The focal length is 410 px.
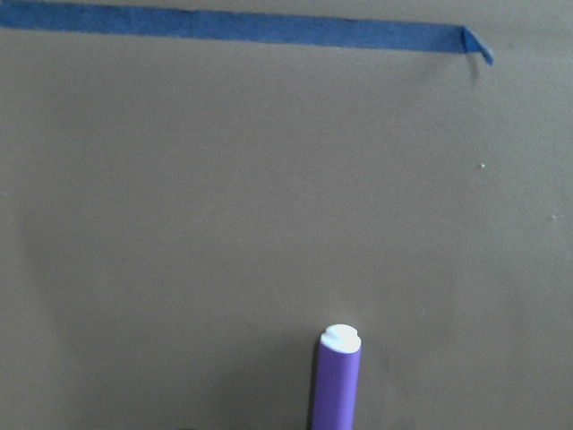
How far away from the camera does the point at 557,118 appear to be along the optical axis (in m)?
0.159

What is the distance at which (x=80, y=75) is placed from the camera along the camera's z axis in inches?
5.99

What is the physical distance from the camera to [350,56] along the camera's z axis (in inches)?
6.07

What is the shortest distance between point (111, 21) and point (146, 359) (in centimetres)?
12.9

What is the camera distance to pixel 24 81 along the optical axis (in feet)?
0.498

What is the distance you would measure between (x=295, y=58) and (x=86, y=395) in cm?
15.6

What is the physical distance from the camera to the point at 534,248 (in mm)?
165

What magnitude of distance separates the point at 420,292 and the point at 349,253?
33 mm

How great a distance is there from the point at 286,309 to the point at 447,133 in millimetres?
92

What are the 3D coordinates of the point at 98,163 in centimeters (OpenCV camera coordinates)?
(-7.1, -1.9, 15.6)

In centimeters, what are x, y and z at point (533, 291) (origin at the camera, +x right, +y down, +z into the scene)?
(9.9, 3.2, 16.7)

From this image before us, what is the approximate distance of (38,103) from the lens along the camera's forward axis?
0.502 feet

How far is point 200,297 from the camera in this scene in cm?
16.3

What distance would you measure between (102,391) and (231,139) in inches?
4.47

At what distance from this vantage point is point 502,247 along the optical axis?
16.5cm

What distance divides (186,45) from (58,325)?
0.119 meters

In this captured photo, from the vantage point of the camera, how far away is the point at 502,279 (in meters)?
0.166

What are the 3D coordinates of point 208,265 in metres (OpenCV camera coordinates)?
(-0.031, 0.020, 0.162)
